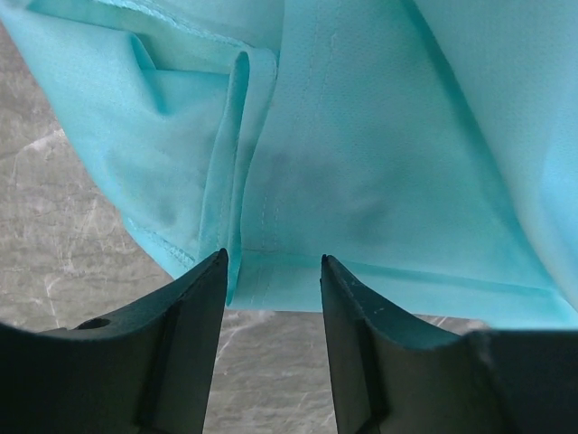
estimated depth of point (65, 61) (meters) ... 0.105
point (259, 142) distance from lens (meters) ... 0.134
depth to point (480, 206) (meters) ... 0.160
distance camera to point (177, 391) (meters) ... 0.084
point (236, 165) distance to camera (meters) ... 0.140
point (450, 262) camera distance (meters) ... 0.175
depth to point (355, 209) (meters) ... 0.156
